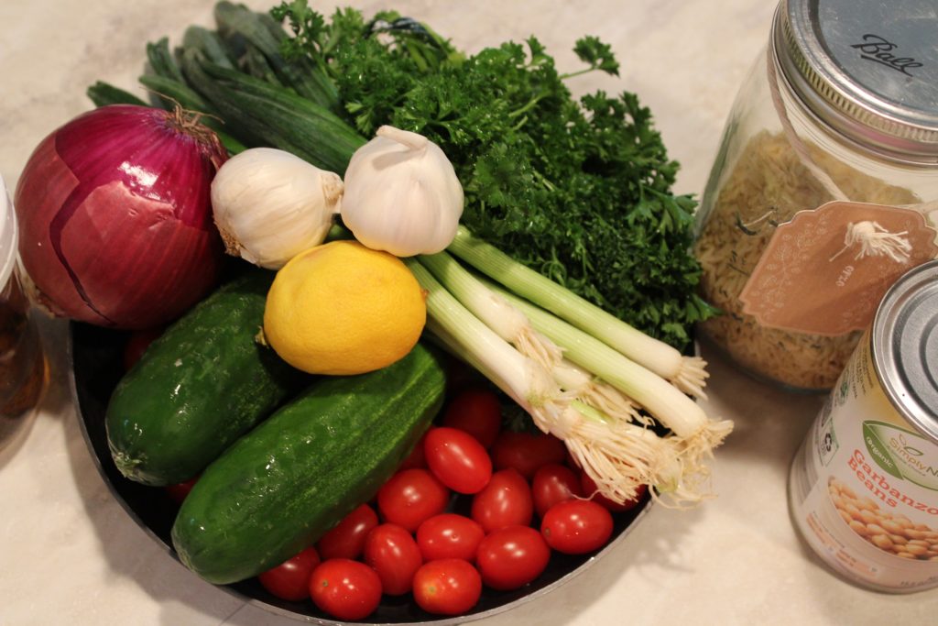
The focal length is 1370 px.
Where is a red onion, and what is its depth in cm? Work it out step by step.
Location: (122, 216)
Edge pixels: (98, 323), (147, 107)
Span in the image = √((147 - 98)² + (323 - 107)²) = 221 px
True span ≈ 9.9 cm
Distance from the camera = focal length × true span / span in the image = 1370 × 9.9 / 221 = 61.4 cm
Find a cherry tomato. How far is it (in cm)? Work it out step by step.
Location: (412, 498)
Edge pixels: (378, 507), (447, 489)
Span in the image = √((447 - 378)² + (507 - 489)²) = 71 px
True span ≈ 3.4 cm
Distance from the camera = focal length × true span / span in the image = 1370 × 3.4 / 71 = 65.6 cm
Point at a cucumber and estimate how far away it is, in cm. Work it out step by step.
Location: (305, 467)
Edge pixels: (183, 563), (440, 364)
Span in the image = √((440 - 183)² + (563 - 364)²) = 325 px
True span ≈ 14.2 cm
Distance from the camera = focal length × true span / span in the image = 1370 × 14.2 / 325 = 59.9 cm
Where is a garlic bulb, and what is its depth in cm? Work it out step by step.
Location: (401, 194)
Edge pixels: (378, 128), (430, 253)
Span in the image = √((430 - 378)² + (253 - 128)²) = 135 px
True span ≈ 5.8 cm
Distance from the camera = focal length × true span / span in the image = 1370 × 5.8 / 135 = 58.9 cm
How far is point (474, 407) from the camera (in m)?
0.67
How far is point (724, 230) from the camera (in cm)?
65.9
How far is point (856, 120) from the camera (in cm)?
55.1
